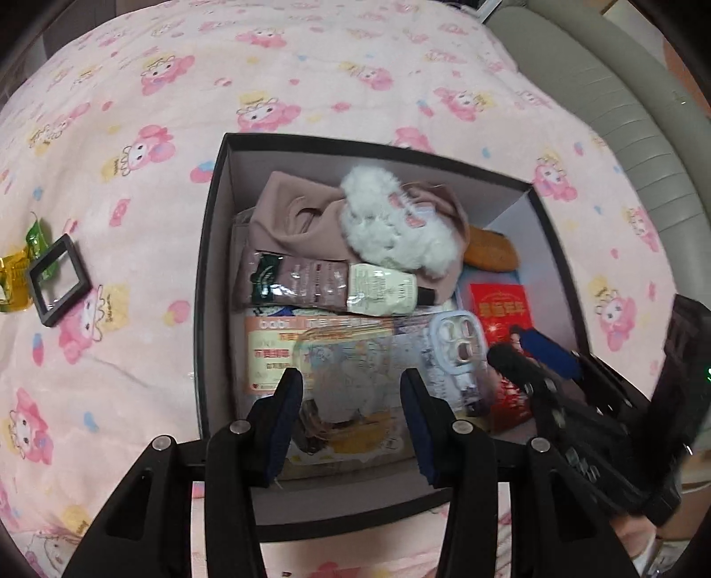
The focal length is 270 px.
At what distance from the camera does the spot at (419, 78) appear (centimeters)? 34.6
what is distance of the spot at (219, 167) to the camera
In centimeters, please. 14.4
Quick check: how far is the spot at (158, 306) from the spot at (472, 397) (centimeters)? 27.4
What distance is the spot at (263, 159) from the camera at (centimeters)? 17.3
